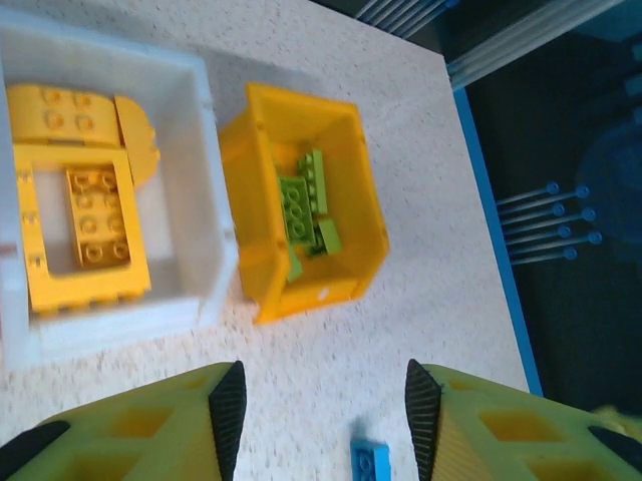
Question: i need the depth for the white bin at (201, 210)
Give it in cm. A rough figure will do. Just the number.
Answer: 26

Question: Estimate how far from the lens the surface at (443, 427) is. Give it in cm. A rough figure will do. Just the number.
Answer: 7

Question: Is the surface at (462, 130) more than 120 cm from where the picture was taken? (Y/N)
Answer: N

Question: From the camera, how far is the surface at (332, 459) in cm? A rough figure will do. Just the number.
Answer: 36

Question: What's the 3D distance the white bin at (201, 210) to the surface at (462, 130) in cm? A rough figure will do. Just the number.
Answer: 57

Question: Kindly provide the distance between the surface at (332, 459) and the surface at (311, 257). Give it in cm. A rough figure will do. Just the number.
Answer: 19

Question: what's the real distance the surface at (334, 299) to the surface at (606, 25)
Give it in cm. A rough figure will do. Just the number.
Answer: 59

